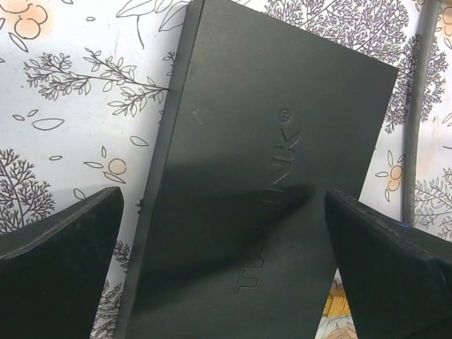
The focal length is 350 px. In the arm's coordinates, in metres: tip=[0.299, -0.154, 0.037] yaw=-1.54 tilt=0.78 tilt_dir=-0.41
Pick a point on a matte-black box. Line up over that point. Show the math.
Matte-black box: at (274, 110)
Where the gripper would land: (222, 197)
Error right in the image ≈ 0.020 m
Error up in the image ≈ 0.037 m
Image right, in the arm's axes = (cos(yaw), sin(yaw)) = (cos(-1.54), sin(-1.54)) = (0.031, -1.000)
Image up, in the arm's axes = (-sin(yaw), cos(yaw)) = (1.000, 0.031)
Move = error right × image right + error up × image up = 0.020 × (0.031, -1.000) + 0.037 × (1.000, 0.031) = (0.038, -0.019) m
New position = tip + move = (0.299, -0.154) + (0.038, -0.019) = (0.337, -0.173) m
Distance to move = √(0.038² + (-0.019)²) = 0.042 m
Lined up already (within 0.02 m)? 0.042 ≥ 0.02, so no
